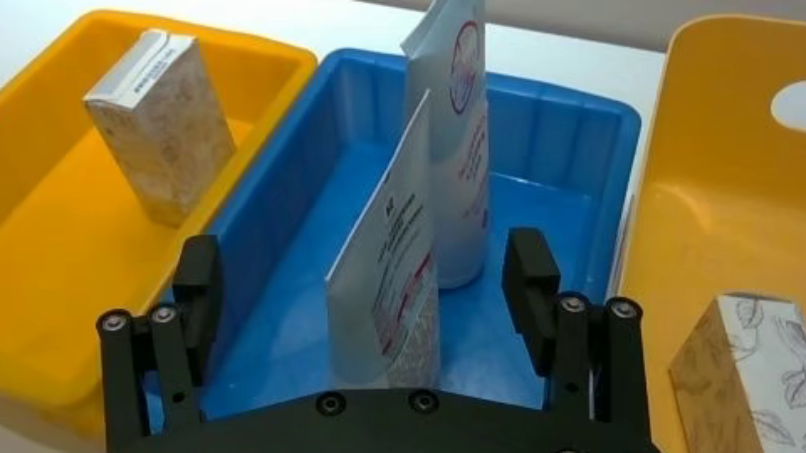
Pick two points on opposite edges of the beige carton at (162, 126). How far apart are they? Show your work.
True size: about 6.9 cm
Endpoints: (112, 156), (217, 95)
Size in pixels = sqrt((217 - 112)^2 + (156 - 95)^2) = 121 px
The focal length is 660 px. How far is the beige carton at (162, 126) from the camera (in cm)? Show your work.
Distance from the camera = focal length * true size / size in pixels = 660 * 6.9 / 121 = 37.6 cm
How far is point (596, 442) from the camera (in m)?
0.109
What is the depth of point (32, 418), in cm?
33.8
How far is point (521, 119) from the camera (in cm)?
37.3
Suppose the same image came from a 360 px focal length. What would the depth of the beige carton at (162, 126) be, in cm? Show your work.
Distance from the camera = focal length * true size / size in pixels = 360 * 6.9 / 121 = 20.5 cm
